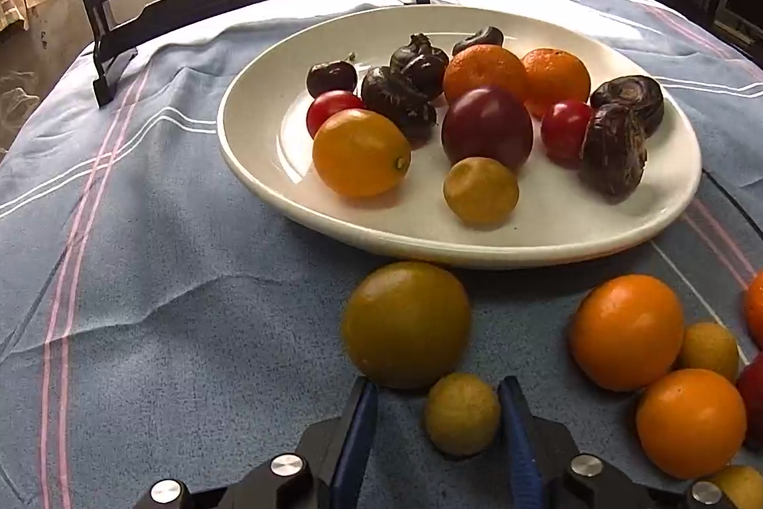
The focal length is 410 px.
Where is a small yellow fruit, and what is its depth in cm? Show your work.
Position in the image: (460, 405)
Edge pixels: (424, 411), (499, 418)
Span in pixels = sqrt((499 - 424)**2 + (418 - 411)**2) = 75 px
Actual span ~ 2.1 cm
Distance from the camera = focal length * actual span / span in pixels = 410 * 2.1 / 75 = 11.5 cm
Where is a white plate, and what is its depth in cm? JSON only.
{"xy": [559, 222], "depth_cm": 16.7}
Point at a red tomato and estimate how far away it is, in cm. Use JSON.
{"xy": [331, 102], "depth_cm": 17.0}
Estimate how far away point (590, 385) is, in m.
0.131
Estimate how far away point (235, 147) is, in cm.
15.2
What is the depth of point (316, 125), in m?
0.173
